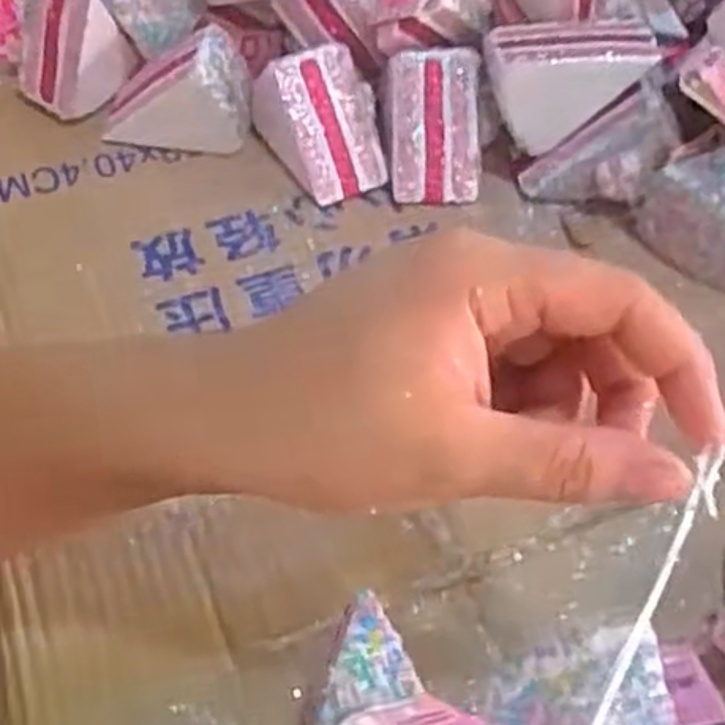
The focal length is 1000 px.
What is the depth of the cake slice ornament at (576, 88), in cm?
57.6
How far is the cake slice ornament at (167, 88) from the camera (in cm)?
61.6
